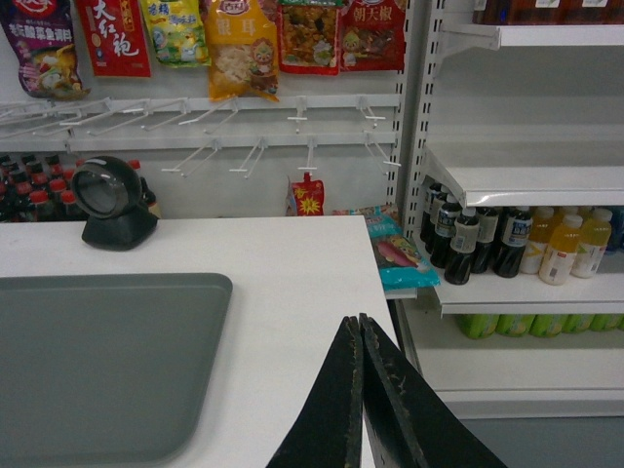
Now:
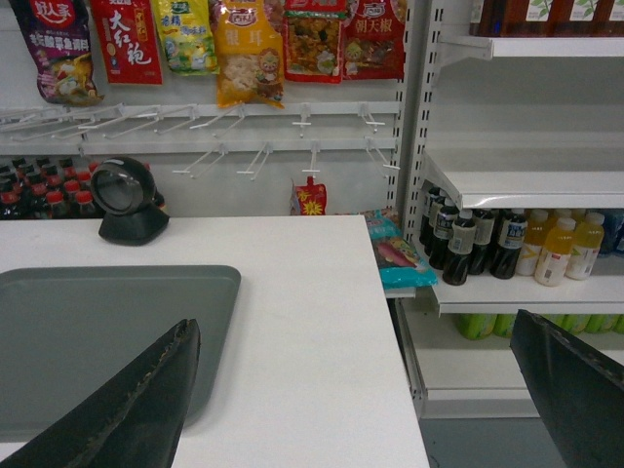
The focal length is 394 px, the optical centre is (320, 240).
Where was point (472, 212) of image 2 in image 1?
[475, 209]
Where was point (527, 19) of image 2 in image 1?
[537, 5]
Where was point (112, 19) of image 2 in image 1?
[96, 8]
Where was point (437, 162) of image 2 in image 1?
[439, 157]
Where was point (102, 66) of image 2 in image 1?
[87, 58]
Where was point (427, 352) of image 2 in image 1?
[428, 352]
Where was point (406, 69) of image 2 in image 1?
[406, 60]
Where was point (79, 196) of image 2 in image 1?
[65, 196]
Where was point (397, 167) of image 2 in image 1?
[397, 163]
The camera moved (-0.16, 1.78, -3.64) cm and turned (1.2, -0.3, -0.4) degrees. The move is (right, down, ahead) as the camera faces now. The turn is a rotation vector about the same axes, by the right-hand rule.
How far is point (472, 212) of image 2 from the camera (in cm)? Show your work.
In image 1: (475, 209)
Lens distortion: small
With the camera's turn undone = (475, 209) rotated by (-1.2, 0.3, 0.4) degrees = (477, 218)
Shift in y = 218 - 212 = 6 px, too small to triangulate
Estimated depth ~ 97.6 cm
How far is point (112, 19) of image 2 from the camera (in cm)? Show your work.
In image 1: (96, 8)
Lens distortion: small
With the camera's turn undone = (96, 8) rotated by (-1.2, 0.3, 0.4) degrees = (103, 18)
Shift in x = 103 - 112 = -9 px, too small to triangulate
Estimated depth ~ 90.2 cm
